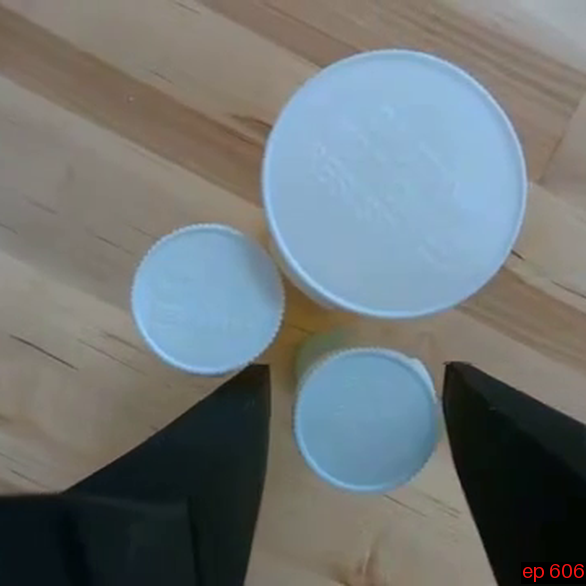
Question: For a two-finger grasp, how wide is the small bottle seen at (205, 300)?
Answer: My estimate is 2.6 cm.

